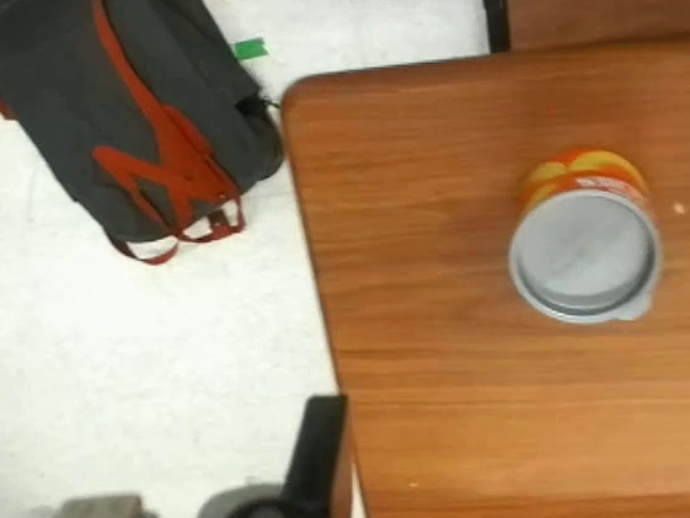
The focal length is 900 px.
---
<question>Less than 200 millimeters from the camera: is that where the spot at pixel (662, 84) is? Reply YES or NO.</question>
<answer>NO</answer>
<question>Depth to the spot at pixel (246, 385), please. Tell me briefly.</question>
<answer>Roughly 1494 millimeters.</answer>
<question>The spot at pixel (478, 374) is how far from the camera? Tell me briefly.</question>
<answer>That's 500 millimeters.</answer>
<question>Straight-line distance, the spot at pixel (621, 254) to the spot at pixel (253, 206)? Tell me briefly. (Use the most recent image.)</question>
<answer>That's roughly 981 millimeters.</answer>
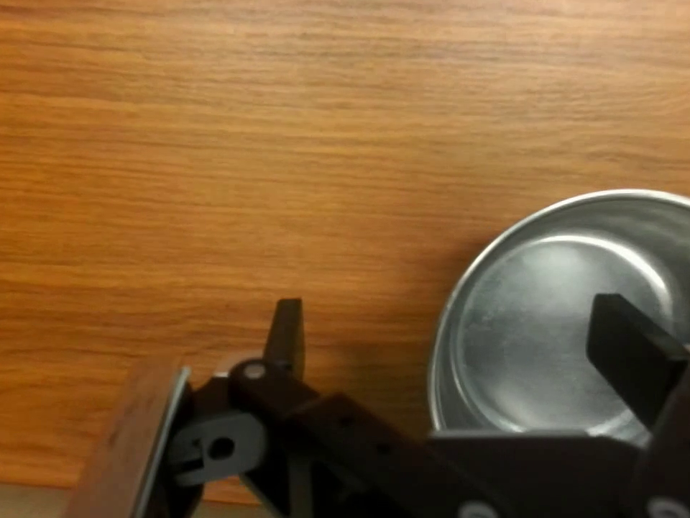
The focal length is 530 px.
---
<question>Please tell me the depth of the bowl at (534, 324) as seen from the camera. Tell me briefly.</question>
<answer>The bowl at (534, 324) sits about 220 millimeters away.</answer>
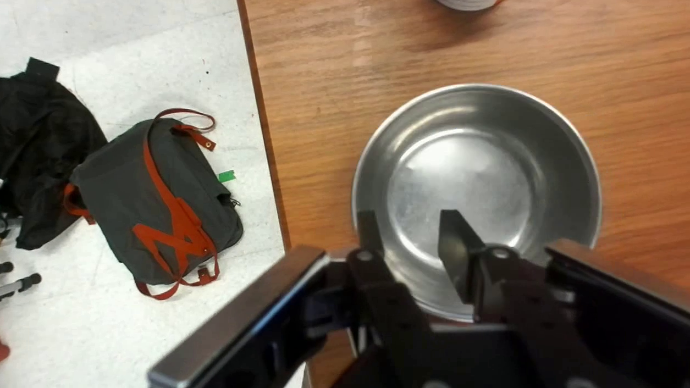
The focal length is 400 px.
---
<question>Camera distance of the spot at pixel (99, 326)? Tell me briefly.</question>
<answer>Around 1067 millimeters.</answer>
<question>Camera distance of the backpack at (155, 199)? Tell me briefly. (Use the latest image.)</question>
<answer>Estimated at 928 millimeters.</answer>
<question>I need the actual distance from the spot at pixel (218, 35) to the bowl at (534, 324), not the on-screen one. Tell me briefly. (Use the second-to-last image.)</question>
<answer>Around 175 millimeters, point to point.</answer>
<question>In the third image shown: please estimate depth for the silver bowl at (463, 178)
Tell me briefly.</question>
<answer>That's 239 millimeters.</answer>
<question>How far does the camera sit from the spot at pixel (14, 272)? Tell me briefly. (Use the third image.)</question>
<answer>Approximately 1068 millimeters.</answer>
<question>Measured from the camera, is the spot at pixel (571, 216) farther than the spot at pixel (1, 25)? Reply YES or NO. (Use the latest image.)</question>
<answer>NO</answer>
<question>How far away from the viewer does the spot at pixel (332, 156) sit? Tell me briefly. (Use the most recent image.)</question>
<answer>About 265 millimeters from the camera.</answer>
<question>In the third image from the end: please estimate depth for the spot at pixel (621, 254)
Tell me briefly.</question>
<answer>That's 388 millimeters.</answer>
